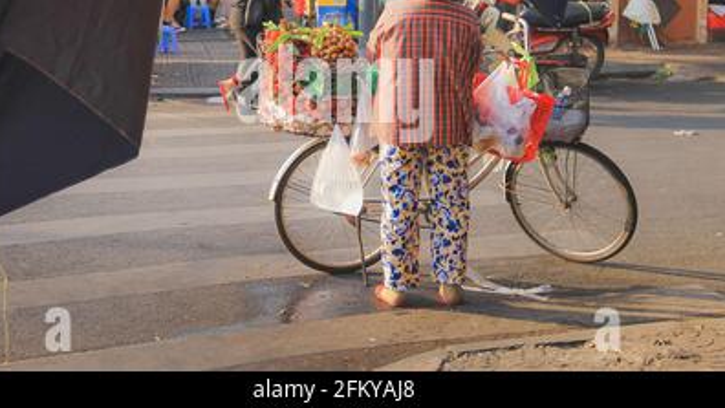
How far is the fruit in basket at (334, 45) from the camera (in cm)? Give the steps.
Edges: (310, 42), (358, 42)
Physical size: about 25.2 cm
Size in the image = 358 - 310 = 48 px
Focal length: about 1180 px
Depth = focal length * physical size / size in the image = 1180 * 25.2 / 48 = 619.5 cm
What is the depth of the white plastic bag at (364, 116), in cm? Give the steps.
Edges: (368, 82), (357, 163)
Physical size: about 42.7 cm
Size in the image = sqrt((368 - 357)^2 + (163 - 82)^2) = 82 px
Depth = focal length * physical size / size in the image = 1180 * 42.7 / 82 = 614.5 cm
